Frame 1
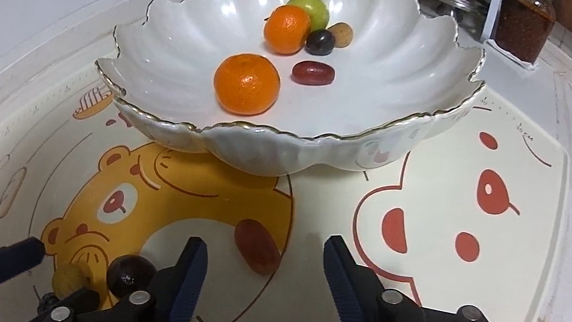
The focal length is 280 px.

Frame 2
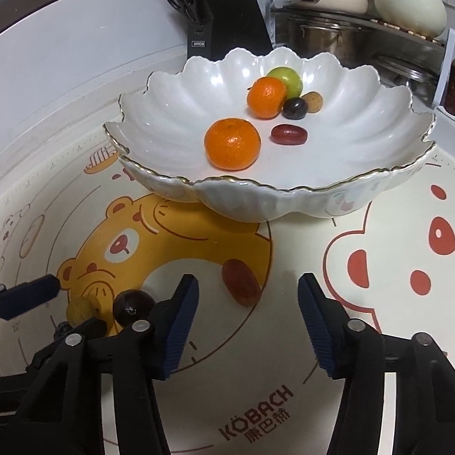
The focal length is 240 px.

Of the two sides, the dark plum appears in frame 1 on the left.
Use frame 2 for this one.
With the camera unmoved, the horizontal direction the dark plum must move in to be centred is right.
